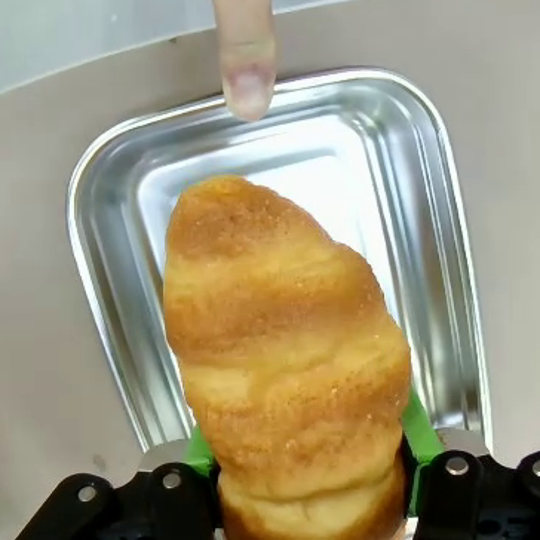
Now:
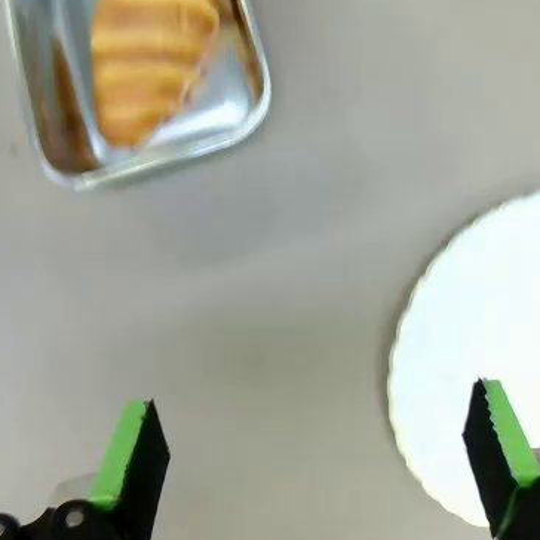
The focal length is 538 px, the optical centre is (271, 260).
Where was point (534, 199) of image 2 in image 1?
out of view
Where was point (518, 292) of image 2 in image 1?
out of view
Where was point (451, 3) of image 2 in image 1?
out of view
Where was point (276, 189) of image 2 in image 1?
hidden
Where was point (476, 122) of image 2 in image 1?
out of view
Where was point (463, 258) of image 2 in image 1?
out of view
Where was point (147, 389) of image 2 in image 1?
out of view
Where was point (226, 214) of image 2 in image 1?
hidden
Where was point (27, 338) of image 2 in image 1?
out of view
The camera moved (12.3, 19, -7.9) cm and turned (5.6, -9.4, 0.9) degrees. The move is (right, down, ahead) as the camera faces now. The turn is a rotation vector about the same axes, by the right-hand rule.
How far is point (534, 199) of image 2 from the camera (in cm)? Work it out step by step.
Match in image 1: out of view, so can't triangulate
Estimated depth ≈ 28.7 cm
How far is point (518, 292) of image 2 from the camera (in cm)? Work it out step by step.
Match in image 1: out of view, so can't triangulate
Estimated depth ≈ 29.7 cm
